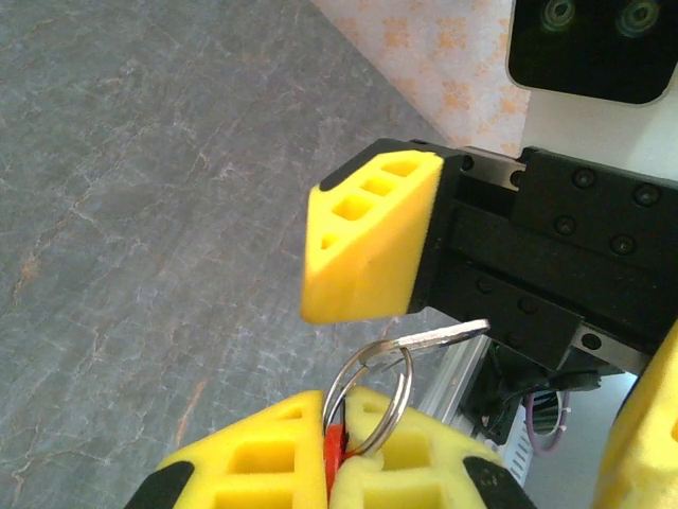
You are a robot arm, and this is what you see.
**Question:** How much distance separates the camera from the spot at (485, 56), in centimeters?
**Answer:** 62.8 cm

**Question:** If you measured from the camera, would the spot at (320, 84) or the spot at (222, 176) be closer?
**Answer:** the spot at (222, 176)

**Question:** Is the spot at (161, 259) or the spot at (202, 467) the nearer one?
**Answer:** the spot at (202, 467)

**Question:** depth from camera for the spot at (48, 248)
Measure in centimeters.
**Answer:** 34.5 cm

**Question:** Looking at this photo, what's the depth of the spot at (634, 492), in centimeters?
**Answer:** 6.1 cm

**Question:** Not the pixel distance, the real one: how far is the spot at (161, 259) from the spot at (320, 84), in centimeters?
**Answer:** 35.1 cm

